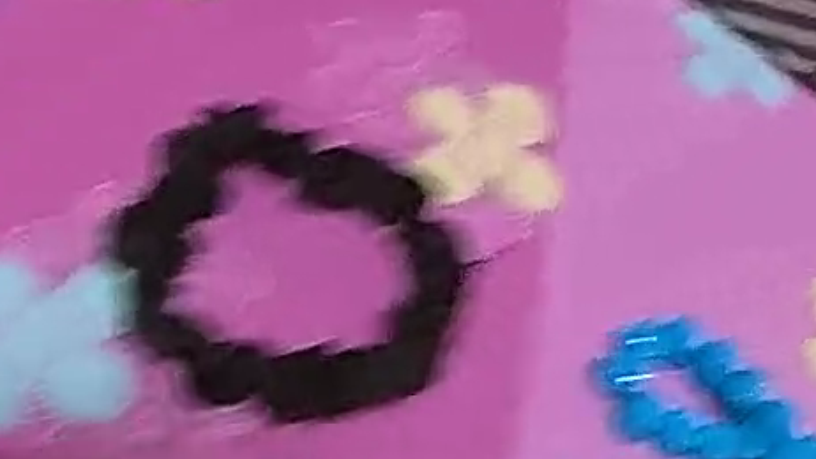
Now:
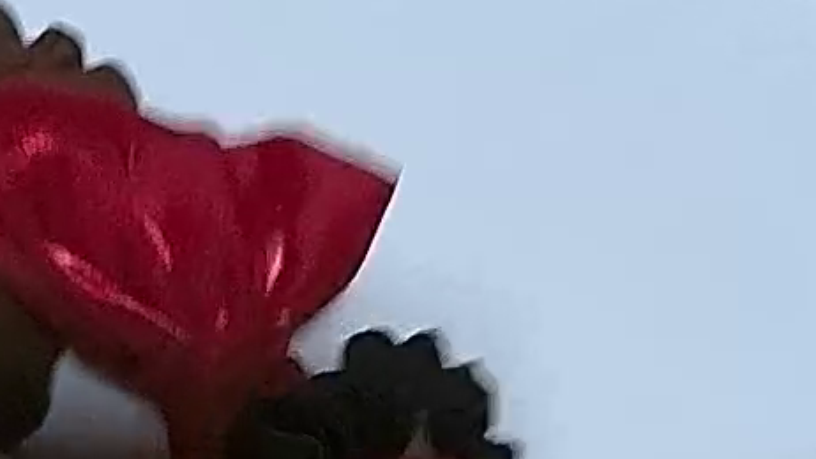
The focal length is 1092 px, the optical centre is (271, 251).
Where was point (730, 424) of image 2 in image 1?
out of view
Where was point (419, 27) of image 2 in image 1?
out of view
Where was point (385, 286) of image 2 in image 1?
out of view
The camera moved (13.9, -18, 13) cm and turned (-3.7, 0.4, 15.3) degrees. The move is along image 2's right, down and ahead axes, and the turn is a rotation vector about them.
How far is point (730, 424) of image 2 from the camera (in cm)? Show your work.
Same point in image 1: out of view, so can't triangulate
Estimated depth ~ 17.9 cm
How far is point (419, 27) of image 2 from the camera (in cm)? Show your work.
Same point in image 1: out of view, so can't triangulate
Estimated depth ~ 21.0 cm
